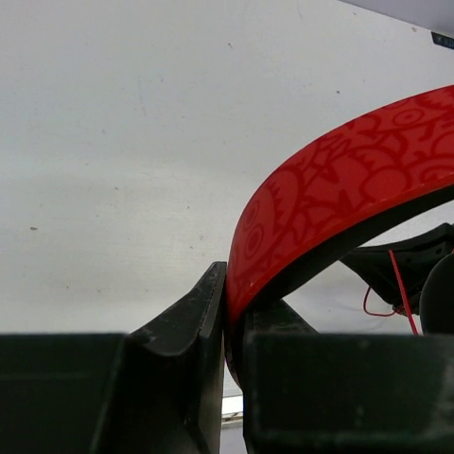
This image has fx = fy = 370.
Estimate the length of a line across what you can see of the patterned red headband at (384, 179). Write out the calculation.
Real span ≈ 2.7 cm
Opposite edges: (355, 119), (405, 220)
Span in pixels = √((405 - 355)² + (220 - 119)²) = 113 px
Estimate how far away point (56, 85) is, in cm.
48.4
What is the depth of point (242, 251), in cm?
9.8
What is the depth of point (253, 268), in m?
0.091
